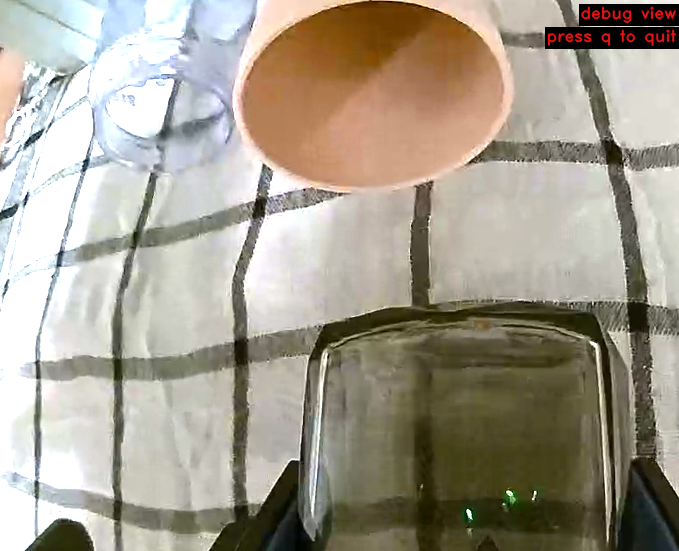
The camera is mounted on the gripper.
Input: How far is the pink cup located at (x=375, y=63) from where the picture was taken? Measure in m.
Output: That's 0.168 m.
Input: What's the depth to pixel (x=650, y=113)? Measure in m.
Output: 0.140 m from the camera.
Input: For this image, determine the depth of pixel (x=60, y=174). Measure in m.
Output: The camera is 0.268 m from pixel (x=60, y=174).
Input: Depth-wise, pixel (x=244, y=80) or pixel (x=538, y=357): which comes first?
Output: Pixel (x=538, y=357) is nearer.
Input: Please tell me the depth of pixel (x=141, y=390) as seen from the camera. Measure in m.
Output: Estimated at 0.185 m.
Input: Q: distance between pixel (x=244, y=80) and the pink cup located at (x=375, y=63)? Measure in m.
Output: Roughly 0.058 m.
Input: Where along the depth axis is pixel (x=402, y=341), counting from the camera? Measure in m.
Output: Around 0.102 m.
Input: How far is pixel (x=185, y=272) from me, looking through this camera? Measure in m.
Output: Roughly 0.193 m.
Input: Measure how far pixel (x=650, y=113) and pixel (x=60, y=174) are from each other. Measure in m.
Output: That's roughly 0.282 m.
